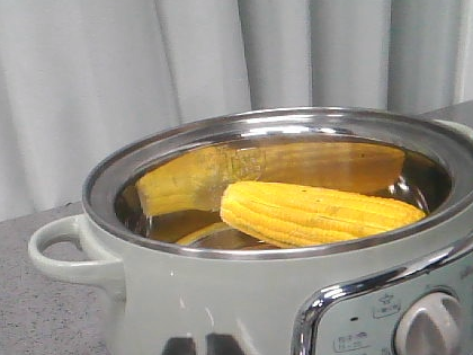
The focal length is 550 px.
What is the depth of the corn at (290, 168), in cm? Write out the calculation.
Real span ≈ 19.2 cm
Edge pixels: (136, 186), (404, 156)
Span in pixels = sqrt((404 - 136)^2 + (186 - 156)^2) = 270 px
Depth = focal length * real span / span in pixels = 550 * 19.2 / 270 = 39.1 cm
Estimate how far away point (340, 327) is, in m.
0.254
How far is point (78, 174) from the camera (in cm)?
68.5
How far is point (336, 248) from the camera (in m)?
0.250
